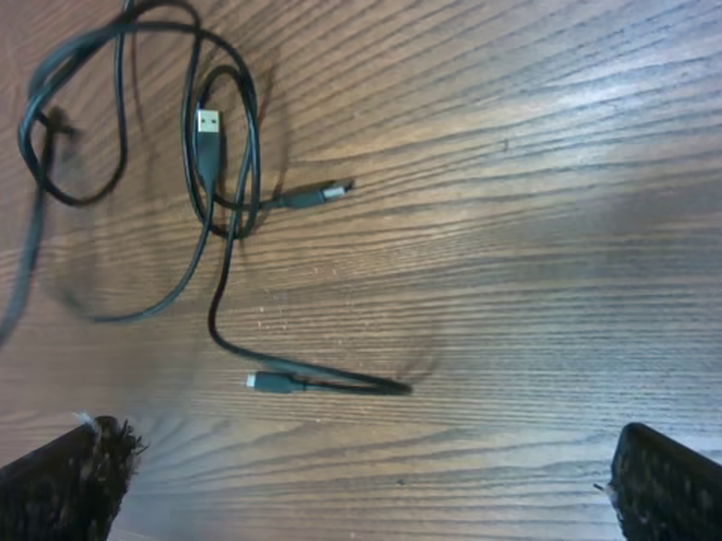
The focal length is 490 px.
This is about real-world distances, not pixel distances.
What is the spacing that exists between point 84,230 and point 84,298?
6.0 centimetres

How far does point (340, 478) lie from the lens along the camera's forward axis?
1.046ft

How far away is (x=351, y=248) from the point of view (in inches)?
10.78

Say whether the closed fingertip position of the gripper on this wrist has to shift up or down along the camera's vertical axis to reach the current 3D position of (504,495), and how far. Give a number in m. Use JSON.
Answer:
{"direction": "down", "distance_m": 0.088}

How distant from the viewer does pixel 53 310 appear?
1.459ft

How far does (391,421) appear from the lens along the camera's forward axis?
287 millimetres

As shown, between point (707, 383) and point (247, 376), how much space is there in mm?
266

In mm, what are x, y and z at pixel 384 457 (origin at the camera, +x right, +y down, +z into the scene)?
(15, 114, 297)

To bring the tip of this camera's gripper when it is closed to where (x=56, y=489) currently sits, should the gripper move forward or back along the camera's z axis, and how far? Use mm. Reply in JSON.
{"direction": "back", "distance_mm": 18}

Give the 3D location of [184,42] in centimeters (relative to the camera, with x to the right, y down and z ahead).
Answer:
(-10.7, -13.9, 30.0)

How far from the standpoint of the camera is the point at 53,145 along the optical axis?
1.273ft

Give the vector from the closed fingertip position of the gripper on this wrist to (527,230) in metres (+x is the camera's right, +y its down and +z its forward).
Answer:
(0.074, -0.053, 0.129)

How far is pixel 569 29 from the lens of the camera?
0.197 meters

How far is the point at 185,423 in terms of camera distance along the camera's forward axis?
0.387 m

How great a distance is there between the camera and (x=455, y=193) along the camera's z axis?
0.777ft

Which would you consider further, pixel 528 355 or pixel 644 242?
pixel 528 355

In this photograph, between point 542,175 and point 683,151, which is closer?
point 683,151

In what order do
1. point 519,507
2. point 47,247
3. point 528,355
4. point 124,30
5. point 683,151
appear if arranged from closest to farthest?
point 683,151, point 528,355, point 519,507, point 124,30, point 47,247

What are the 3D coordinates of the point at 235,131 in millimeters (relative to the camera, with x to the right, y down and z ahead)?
(-75, -84, 295)

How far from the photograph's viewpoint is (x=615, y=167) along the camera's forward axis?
0.200 metres

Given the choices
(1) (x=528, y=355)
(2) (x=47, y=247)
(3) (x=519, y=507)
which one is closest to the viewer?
(1) (x=528, y=355)

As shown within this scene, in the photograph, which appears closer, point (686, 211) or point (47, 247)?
point (686, 211)

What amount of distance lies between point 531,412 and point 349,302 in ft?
0.373

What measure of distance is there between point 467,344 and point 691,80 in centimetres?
15.1

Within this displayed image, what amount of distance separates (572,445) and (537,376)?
0.038 metres

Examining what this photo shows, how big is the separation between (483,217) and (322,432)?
176mm

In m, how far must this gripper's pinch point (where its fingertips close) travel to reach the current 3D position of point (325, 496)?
0.264
